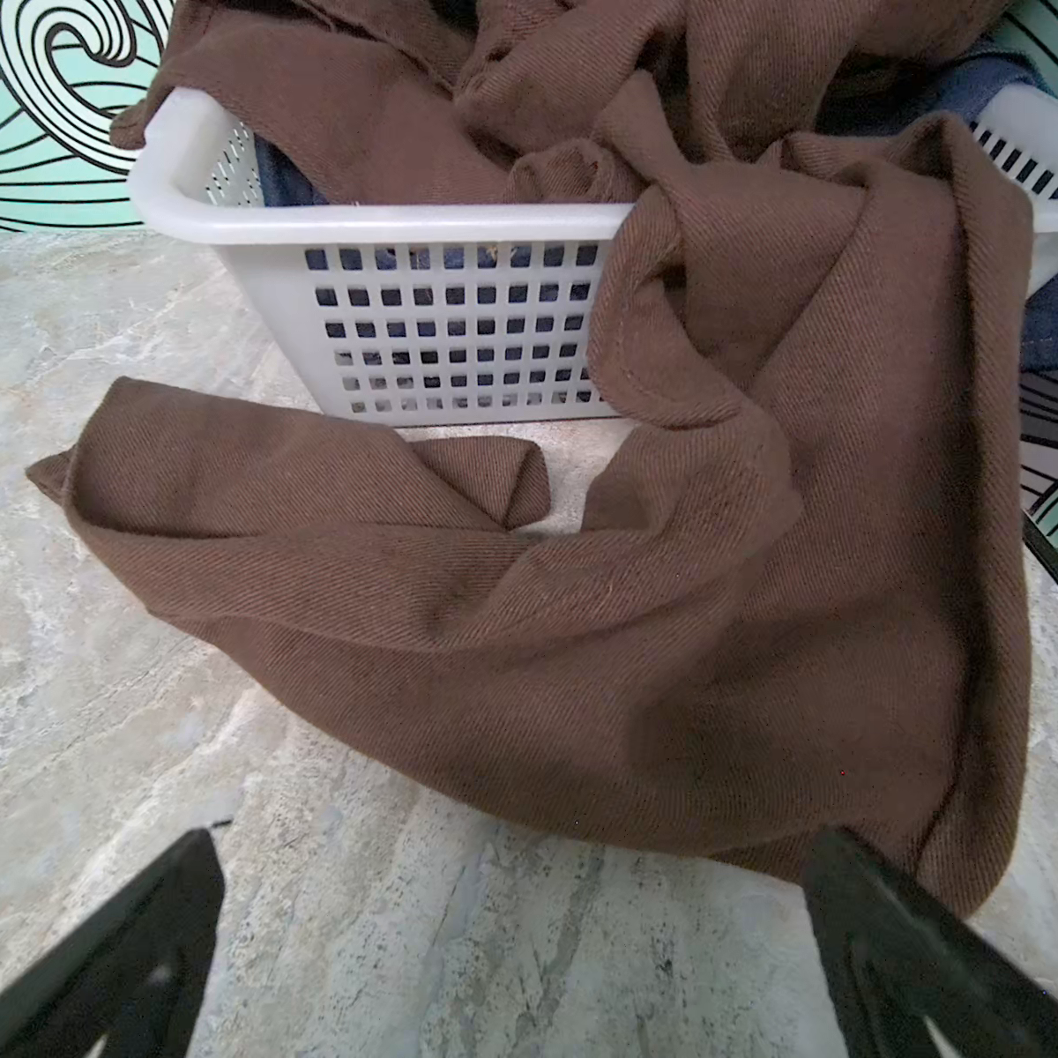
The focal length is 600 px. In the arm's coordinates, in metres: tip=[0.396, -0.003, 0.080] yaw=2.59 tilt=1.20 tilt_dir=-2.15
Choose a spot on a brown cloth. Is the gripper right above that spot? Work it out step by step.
Brown cloth: at (720, 674)
Where the gripper would land: (489, 947)
Error right in the picture ≈ 0.068 m
Error up in the picture ≈ 0.061 m
Picture right, in the arm's axes = (cos(yaw), sin(yaw)) = (cos(2.59), sin(2.59)) = (-0.852, 0.524)
Picture up, in the arm's axes = (-sin(yaw), cos(yaw)) = (-0.524, -0.852)
Move = error right × picture right + error up × picture up = 0.068 × (-0.852, 0.524) + 0.061 × (-0.524, -0.852) = (-0.090, -0.016) m
Target = tip + move = (0.396, -0.003) + (-0.090, -0.016) = (0.306, -0.019) m
Length of the move = √((-0.090)² + (-0.016)²) = 0.091 m
Lined up (within 0.02 m)? 0.091 ≥ 0.02, so no
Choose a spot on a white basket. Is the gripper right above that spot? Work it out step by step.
White basket: at (427, 310)
Where the gripper would land: (489, 947)
Error right in the picture ≈ -0.024 m
Error up in the picture ≈ 0.160 m
Picture right, in the arm's axes = (cos(yaw), sin(yaw)) = (cos(2.59), sin(2.59)) = (-0.852, 0.524)
Picture up, in the arm's axes = (-sin(yaw), cos(yaw)) = (-0.524, -0.852)
Move = error right × picture right + error up × picture up = -0.024 × (-0.852, 0.524) + 0.160 × (-0.524, -0.852) = (-0.063, -0.149) m
Target = tip + move = (0.396, -0.003) + (-0.063, -0.149) = (0.333, -0.152) m
Length of the move = √((-0.063)² + (-0.149)²) = 0.162 m
Lined up (within 0.02 m)? 0.162 ≥ 0.02, so no
